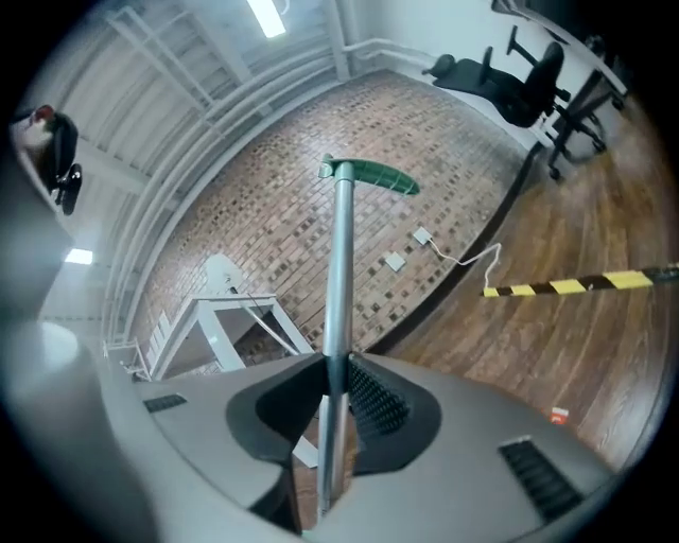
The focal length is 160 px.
How far does the camera sit from point (424, 311)? 34.6 inches
Estimate depth: point (245, 358). 40.2 inches
Depth estimate for point (456, 179), please. 37.4 inches
Point (250, 182) nearer to the lens than point (366, 212)? Answer yes or no. no
Give me the range from the camera to point (408, 146). 41.0 inches
Give me the range from the camera to point (228, 139). 54.2 inches
